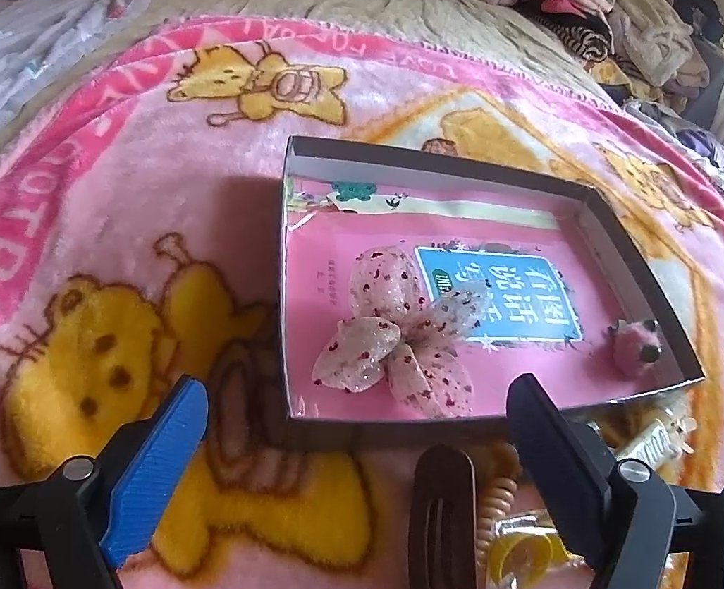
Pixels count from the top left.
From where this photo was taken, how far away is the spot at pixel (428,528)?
185 mm
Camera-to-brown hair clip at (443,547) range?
175 mm
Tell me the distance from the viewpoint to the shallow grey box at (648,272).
320 mm
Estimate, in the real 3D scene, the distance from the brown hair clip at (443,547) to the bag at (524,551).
45 mm
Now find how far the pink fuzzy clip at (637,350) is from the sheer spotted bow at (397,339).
185 mm
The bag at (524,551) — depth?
180 mm
